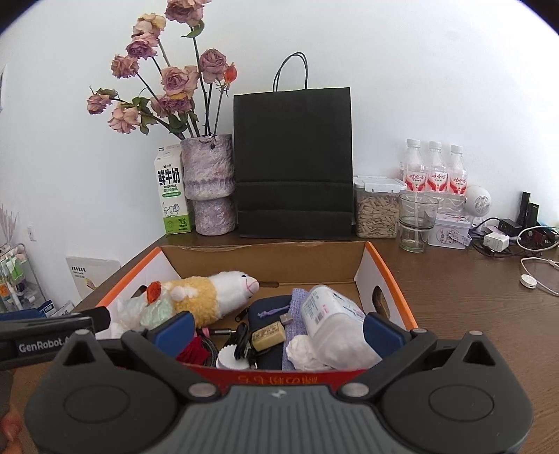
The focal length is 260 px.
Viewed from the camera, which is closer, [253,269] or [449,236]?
[253,269]

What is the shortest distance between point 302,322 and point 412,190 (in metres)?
0.442

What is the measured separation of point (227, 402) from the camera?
1.98 inches

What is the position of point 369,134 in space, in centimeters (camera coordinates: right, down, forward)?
(21.3, -28.1, 55.0)

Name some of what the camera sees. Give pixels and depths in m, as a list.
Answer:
- dark pouch (269,307): 0.295 m
- orange-rimmed cardboard box (388,278): 0.271 m
- red cloth (194,351): 0.239 m
- small plug (496,241): 0.447 m
- white bottle (332,314): 0.205 m
- black paper bag (293,164): 0.514 m

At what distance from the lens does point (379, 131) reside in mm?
542

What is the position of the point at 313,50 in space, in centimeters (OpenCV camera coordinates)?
(8.0, -48.5, 48.2)

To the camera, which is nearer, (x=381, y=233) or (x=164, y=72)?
(x=164, y=72)

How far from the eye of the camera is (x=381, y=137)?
547 millimetres

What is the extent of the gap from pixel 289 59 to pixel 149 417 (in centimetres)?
67.2

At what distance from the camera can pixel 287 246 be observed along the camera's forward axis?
37.1cm

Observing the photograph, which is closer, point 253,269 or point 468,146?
point 253,269

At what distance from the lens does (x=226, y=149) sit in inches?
21.52

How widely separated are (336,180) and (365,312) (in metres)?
0.289

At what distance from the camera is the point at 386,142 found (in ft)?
1.804

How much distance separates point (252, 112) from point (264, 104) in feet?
0.099

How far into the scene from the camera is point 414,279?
39.2 centimetres

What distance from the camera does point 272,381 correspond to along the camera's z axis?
0.173 meters
